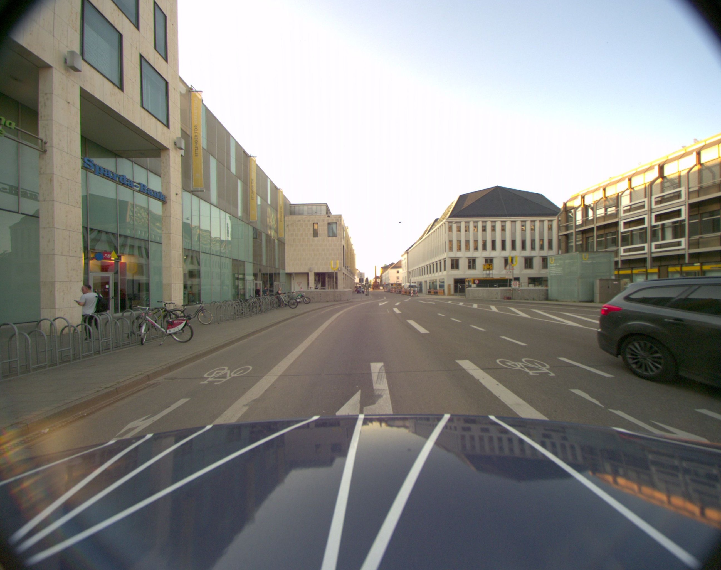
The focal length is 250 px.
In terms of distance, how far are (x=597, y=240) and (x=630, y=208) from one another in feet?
18.8

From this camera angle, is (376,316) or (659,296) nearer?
(659,296)

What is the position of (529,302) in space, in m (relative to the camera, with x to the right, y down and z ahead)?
(13.44, 1.19, 20.33)

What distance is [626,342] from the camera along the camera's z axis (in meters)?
3.85

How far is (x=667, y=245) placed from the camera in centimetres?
2276

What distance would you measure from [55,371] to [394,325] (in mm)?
9213

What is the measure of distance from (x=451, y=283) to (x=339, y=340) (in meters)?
39.2

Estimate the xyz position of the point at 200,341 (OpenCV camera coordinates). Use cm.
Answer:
(-504, 167, 791)

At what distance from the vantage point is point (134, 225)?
1518 cm

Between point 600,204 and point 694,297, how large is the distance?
35.6 m

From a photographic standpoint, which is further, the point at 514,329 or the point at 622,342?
the point at 514,329

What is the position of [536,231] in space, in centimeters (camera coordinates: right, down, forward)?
(2974, -949, 4321)

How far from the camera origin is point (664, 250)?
2210cm

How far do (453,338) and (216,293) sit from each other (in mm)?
22626

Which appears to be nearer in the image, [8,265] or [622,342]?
[622,342]

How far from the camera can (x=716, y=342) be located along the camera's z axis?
288 centimetres

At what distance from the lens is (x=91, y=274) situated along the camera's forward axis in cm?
1272

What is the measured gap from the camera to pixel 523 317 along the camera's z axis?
1113 centimetres

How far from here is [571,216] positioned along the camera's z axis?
1321 inches

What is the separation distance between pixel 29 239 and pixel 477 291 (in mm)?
33075

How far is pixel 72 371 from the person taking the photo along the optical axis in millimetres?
5308

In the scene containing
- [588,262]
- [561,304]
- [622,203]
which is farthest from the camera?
[622,203]

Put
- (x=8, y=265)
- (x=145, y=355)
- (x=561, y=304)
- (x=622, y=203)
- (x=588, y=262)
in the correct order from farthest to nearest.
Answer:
(x=622, y=203)
(x=588, y=262)
(x=561, y=304)
(x=8, y=265)
(x=145, y=355)
